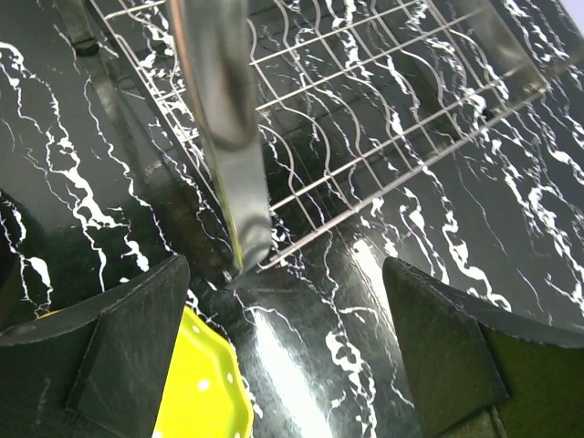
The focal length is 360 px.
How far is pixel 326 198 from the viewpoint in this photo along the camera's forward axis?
1.172 ft

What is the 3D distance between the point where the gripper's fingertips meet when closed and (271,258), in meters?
0.180

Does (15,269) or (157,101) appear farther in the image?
(157,101)

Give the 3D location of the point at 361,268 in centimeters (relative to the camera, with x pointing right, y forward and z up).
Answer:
(6.7, 34.9, -4.5)

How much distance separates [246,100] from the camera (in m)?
0.116

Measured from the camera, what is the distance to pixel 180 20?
0.092 metres

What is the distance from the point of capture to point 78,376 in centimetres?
7.1

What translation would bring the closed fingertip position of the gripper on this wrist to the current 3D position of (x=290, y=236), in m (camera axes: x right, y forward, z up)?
(-0.001, 0.189, 0.006)

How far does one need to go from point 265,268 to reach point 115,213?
138 mm

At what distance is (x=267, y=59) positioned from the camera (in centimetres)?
37.8

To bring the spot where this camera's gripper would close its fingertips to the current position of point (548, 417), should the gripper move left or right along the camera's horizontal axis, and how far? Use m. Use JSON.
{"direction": "right", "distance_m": 0.045}

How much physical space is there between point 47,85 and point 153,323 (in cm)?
30.9

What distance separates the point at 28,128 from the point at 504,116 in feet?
1.703

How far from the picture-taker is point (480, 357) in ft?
0.249

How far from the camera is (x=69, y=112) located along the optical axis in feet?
1.024

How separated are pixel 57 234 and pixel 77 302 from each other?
0.190ft

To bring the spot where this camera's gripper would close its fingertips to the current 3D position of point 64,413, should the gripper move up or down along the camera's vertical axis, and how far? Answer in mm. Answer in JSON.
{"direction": "down", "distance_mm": 18}

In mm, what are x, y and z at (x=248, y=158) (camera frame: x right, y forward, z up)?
(-17, 133, 24)

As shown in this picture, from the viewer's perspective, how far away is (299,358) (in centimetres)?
31.4

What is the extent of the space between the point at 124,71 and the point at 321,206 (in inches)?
8.97

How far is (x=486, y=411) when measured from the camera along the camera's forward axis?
0.074 meters

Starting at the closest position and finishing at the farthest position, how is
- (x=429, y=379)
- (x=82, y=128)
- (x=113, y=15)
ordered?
1. (x=429, y=379)
2. (x=82, y=128)
3. (x=113, y=15)

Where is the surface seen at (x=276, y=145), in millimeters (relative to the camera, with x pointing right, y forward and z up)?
(-16, 357, 77)

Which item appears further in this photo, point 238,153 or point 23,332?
point 238,153

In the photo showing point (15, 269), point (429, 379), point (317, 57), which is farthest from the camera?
point (317, 57)

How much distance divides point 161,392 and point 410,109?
1.289 ft

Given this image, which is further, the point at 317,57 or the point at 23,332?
the point at 317,57
